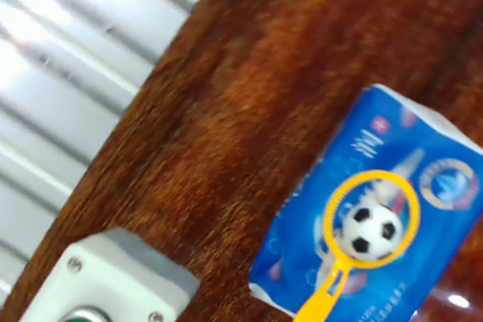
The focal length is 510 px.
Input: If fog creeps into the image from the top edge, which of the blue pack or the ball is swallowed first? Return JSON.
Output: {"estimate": "the blue pack"}
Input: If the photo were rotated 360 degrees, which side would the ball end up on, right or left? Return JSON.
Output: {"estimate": "right"}
